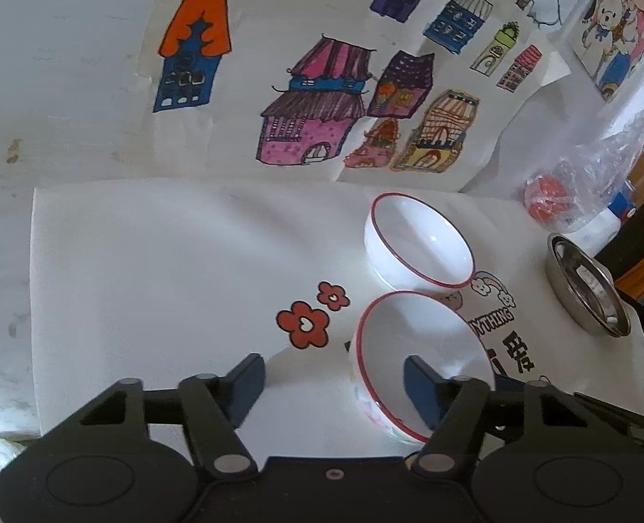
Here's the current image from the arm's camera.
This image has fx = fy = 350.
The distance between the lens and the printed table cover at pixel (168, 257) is 0.191 meters.
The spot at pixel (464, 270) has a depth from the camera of 0.244 meters.
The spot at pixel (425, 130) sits 0.310 meters from the camera.
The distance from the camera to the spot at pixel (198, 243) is 0.206 meters.
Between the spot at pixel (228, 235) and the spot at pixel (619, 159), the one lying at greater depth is the spot at pixel (619, 159).
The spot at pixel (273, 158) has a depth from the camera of 0.270 meters.
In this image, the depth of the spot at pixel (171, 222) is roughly 0.206 meters.
